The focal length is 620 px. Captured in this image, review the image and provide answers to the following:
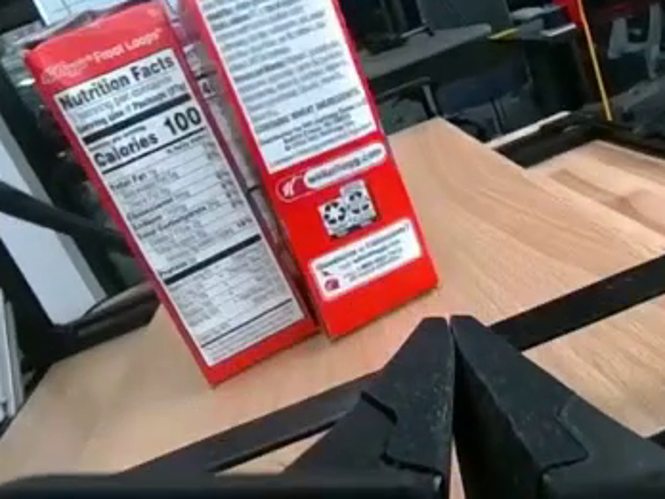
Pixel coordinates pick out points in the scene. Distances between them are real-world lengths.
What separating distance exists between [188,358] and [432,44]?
42.10 inches

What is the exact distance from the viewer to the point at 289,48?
0.182m

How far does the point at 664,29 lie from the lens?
318.5cm

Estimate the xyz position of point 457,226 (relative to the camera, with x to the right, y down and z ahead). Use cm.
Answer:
(5.3, -1.0, 25.7)

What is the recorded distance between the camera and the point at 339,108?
18.9 cm

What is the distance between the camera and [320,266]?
200mm

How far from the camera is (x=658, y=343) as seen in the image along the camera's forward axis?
0.461ft

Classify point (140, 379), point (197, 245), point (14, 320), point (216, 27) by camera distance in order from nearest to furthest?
point (216, 27) → point (197, 245) → point (140, 379) → point (14, 320)

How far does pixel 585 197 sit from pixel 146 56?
523mm

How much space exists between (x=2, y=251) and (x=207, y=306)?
63.3 cm

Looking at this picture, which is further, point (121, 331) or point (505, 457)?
point (121, 331)

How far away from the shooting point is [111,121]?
186 millimetres

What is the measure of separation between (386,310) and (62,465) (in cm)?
43.3

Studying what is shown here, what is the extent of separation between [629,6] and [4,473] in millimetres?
2454

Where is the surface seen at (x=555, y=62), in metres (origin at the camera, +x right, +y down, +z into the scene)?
(0.985, -0.829, 2.635)

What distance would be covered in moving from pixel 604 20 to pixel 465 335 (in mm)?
2556

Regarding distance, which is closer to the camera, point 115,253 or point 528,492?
point 528,492

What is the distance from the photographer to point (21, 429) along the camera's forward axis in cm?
63.5

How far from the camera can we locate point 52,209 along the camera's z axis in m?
0.755

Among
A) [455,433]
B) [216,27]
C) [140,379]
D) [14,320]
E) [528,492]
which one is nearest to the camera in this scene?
[528,492]

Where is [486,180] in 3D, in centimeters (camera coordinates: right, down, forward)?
(7.6, -3.4, 29.7)

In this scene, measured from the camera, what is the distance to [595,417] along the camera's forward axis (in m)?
0.066
